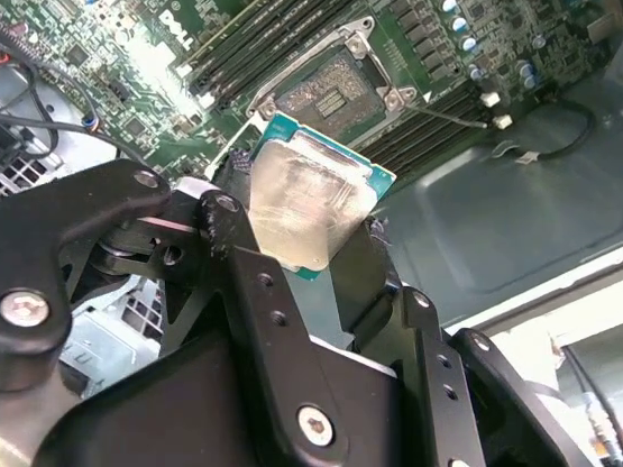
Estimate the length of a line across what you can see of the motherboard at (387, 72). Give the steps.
True size ≈ 35.2 cm
Endpoints: (67, 72), (591, 72)
Size in the image = 591 − 67 = 524 px
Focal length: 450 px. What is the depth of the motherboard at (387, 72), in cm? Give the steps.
Depth = focal length × true size / size in the image = 450 × 35.2 / 524 = 30.2 cm
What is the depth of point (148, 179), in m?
0.105
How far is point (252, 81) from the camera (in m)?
0.296
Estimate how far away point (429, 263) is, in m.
0.280
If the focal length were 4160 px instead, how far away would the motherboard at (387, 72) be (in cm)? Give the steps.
Depth = focal length × true size / size in the image = 4160 × 35.2 / 524 = 279.5 cm
